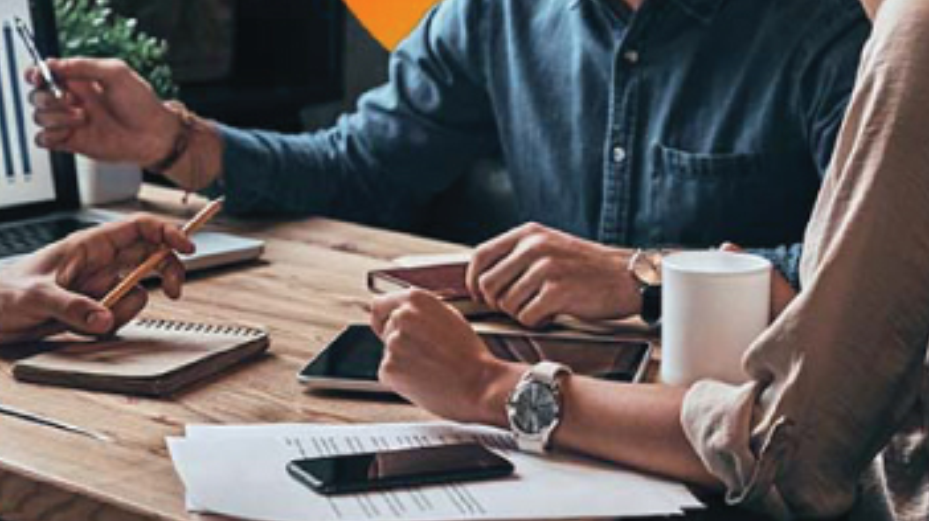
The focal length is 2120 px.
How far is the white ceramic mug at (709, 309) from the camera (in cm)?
192.6
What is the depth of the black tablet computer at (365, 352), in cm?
206.2
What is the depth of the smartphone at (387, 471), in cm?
170.3
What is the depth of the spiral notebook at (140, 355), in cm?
202.0
